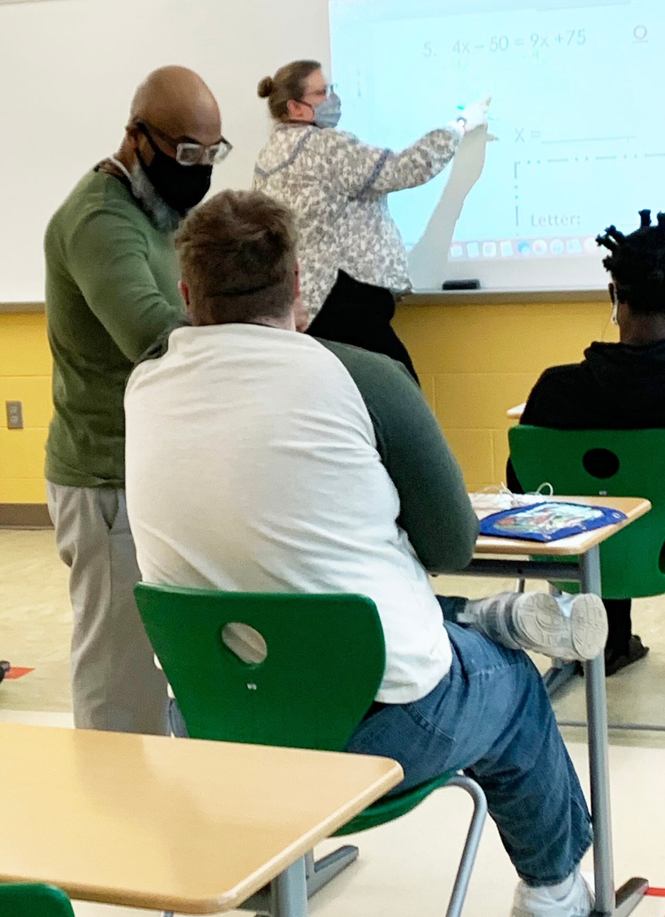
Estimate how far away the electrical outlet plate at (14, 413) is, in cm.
570.3
